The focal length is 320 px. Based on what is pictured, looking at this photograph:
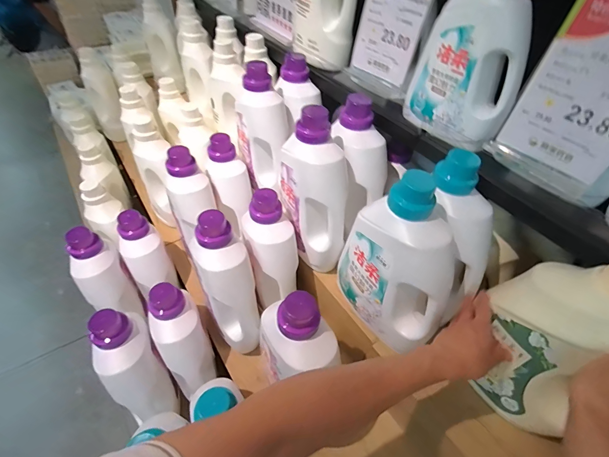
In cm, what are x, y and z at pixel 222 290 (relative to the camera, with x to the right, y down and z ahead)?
(-15.9, 11.9, 61.3)

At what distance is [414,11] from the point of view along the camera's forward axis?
0.566m

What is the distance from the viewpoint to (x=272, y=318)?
50.0cm

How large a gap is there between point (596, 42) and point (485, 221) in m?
0.258

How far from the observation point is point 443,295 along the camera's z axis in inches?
19.38

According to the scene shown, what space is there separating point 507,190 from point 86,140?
1316 mm

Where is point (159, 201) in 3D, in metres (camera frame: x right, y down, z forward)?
(-0.414, -0.078, 0.911)

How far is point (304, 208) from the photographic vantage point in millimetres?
640

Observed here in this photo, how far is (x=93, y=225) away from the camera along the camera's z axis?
891mm

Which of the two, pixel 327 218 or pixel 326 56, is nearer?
pixel 327 218

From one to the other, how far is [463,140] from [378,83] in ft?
0.753

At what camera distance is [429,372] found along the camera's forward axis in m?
0.365

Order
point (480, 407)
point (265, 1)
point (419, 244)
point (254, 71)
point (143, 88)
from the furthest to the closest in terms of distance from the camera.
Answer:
point (143, 88)
point (265, 1)
point (254, 71)
point (480, 407)
point (419, 244)

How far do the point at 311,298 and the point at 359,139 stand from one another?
336 millimetres

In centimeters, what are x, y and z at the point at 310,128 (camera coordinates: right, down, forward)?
(1.2, -18.7, 59.3)

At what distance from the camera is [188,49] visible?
970mm

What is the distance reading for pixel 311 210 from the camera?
0.635m

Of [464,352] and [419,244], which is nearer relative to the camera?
[464,352]

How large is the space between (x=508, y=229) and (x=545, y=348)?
256 millimetres

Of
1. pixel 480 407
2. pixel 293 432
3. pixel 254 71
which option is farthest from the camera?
pixel 254 71

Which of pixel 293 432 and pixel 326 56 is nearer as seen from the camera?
pixel 293 432

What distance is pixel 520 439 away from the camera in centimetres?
51.3

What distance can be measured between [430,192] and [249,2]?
106.8 centimetres
